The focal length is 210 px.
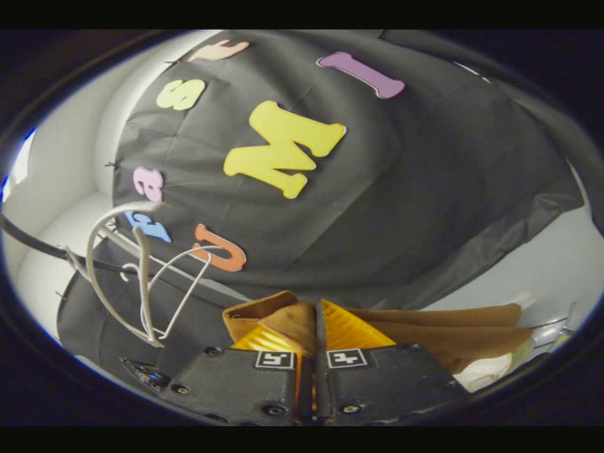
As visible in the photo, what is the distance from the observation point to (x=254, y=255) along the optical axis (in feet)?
3.768

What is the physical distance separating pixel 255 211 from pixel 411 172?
0.653 m

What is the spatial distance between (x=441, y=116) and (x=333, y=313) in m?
0.720

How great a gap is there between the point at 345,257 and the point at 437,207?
0.510m

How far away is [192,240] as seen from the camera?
1194 millimetres

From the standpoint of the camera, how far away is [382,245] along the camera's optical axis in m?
0.916

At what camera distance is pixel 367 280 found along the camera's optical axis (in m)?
1.112

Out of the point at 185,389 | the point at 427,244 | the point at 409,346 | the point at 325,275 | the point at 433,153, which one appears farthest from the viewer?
the point at 325,275

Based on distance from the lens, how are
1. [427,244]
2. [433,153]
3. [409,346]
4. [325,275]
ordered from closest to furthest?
[409,346], [433,153], [427,244], [325,275]

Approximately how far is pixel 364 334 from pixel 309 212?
2.569 feet

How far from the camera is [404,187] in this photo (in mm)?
702

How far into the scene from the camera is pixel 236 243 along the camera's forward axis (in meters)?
1.112

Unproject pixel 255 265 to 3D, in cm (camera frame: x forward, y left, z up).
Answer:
(121.9, 27.7, -25.4)

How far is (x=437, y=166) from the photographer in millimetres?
611

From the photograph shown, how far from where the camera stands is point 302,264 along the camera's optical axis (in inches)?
44.01

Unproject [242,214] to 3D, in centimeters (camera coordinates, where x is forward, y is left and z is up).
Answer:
(95.4, 27.0, 6.6)

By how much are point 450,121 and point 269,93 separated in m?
0.578

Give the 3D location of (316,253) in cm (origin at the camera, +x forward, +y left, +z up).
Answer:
(103.5, -7.3, -14.8)

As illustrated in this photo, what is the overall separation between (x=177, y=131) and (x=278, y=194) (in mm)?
542

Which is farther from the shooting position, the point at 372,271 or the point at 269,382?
the point at 372,271

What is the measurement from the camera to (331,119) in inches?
23.20

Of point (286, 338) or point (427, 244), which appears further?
point (427, 244)

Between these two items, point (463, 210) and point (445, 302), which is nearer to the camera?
point (463, 210)
